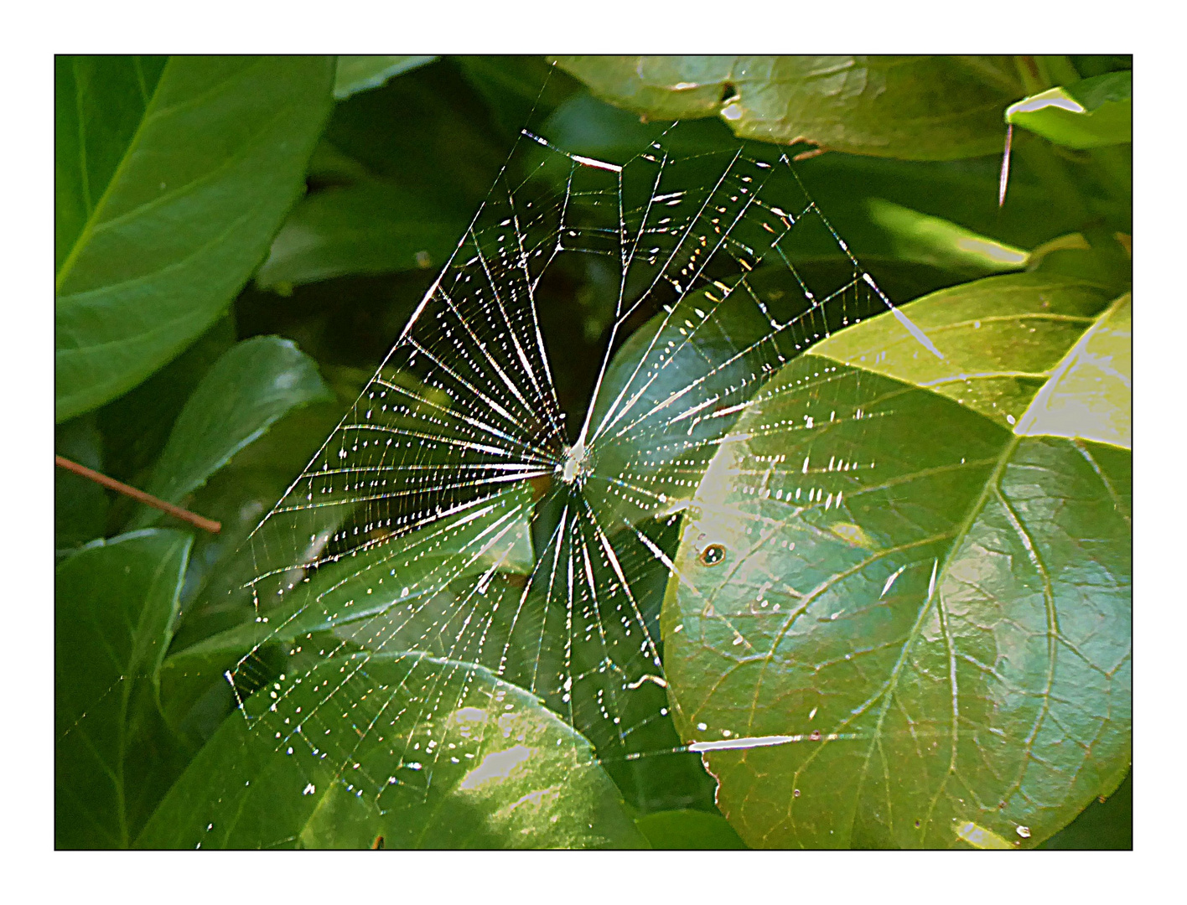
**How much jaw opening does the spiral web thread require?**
approximately 4.4 inches

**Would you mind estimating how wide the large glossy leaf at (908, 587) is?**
approximately 3.2 inches

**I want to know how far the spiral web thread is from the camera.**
approximately 12.0 inches

